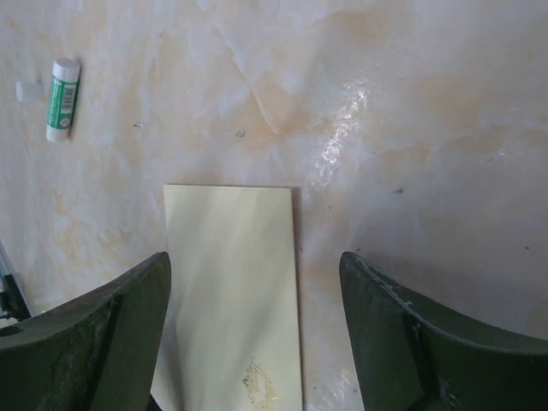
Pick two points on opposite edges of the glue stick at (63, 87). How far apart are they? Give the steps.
Actual span ≈ 7.6 cm
Opposite edges: (58, 141), (67, 58)
Span in the image = √((67 − 58)² + (141 − 58)²) = 83 px
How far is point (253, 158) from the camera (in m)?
0.185
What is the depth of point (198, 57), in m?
0.204
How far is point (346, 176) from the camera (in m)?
0.151
